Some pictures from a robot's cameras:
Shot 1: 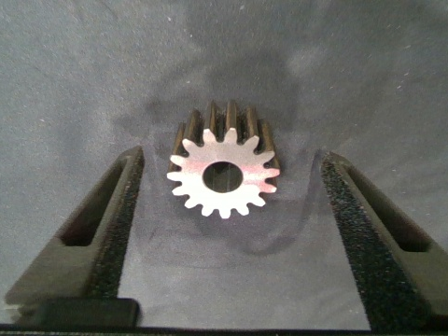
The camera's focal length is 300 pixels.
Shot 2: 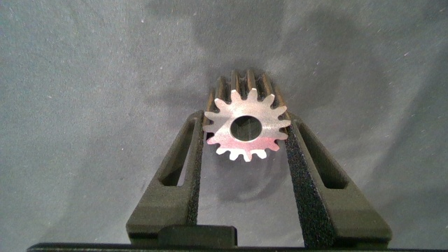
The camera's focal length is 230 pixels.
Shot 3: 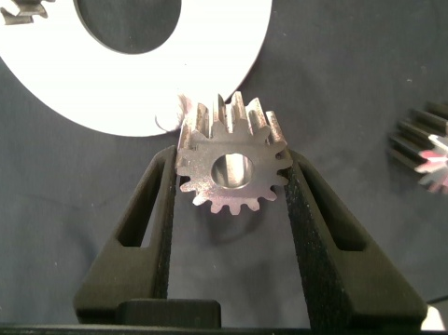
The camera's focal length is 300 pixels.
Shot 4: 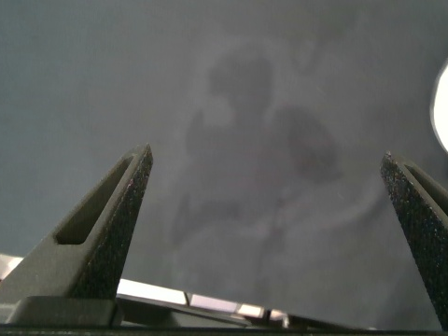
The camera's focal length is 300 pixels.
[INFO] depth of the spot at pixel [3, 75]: 0.316 m
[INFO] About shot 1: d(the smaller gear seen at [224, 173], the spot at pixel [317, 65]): 0.054 m
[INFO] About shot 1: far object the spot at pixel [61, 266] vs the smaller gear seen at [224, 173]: The smaller gear seen at [224, 173]
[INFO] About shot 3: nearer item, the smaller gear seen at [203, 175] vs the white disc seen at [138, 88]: The smaller gear
